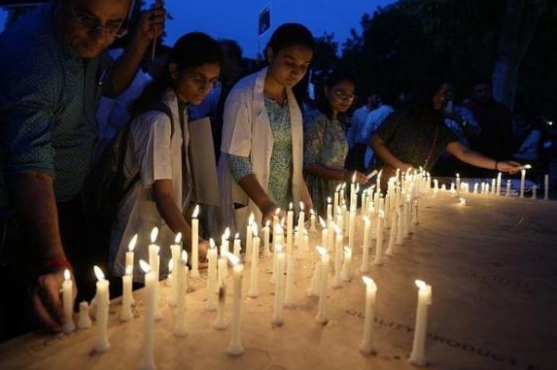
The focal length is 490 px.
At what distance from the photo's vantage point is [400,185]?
473cm

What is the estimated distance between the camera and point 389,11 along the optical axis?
30.4 meters

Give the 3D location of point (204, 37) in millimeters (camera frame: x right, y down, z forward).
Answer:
(-422, -844, 2808)

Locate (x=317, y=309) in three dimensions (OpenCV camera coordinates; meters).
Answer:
(0.14, 0.45, 1.79)

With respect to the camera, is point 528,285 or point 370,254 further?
point 370,254

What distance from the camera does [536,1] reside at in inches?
413

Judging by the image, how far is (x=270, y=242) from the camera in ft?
9.85

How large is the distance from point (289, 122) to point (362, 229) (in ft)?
3.08

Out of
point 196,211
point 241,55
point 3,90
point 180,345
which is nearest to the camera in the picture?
point 180,345

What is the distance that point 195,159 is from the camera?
2955mm

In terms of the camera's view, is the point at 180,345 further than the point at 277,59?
No

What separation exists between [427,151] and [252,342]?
13.2ft

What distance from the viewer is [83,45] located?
79.0 inches

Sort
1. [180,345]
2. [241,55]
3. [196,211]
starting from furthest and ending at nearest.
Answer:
1. [241,55]
2. [196,211]
3. [180,345]

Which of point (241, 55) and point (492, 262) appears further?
point (241, 55)

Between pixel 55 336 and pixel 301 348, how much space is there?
0.75 m

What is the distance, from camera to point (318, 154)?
4143mm

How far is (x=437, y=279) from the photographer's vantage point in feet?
7.15

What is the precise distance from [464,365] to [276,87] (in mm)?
2463

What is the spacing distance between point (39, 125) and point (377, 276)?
59.5 inches

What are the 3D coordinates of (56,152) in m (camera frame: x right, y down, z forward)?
(-0.98, -0.14, 2.19)

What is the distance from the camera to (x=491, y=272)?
2312mm

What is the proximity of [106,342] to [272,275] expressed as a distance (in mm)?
845
